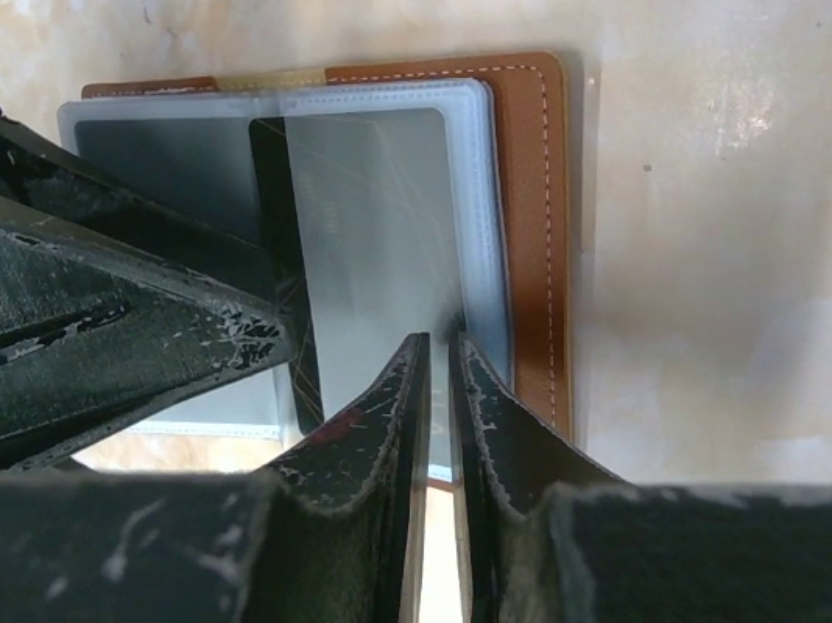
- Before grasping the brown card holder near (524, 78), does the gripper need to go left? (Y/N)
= N.
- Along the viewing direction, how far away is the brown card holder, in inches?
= 5.2
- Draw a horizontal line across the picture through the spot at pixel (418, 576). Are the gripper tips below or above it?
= Above.
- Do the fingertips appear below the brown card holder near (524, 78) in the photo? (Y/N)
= Y.
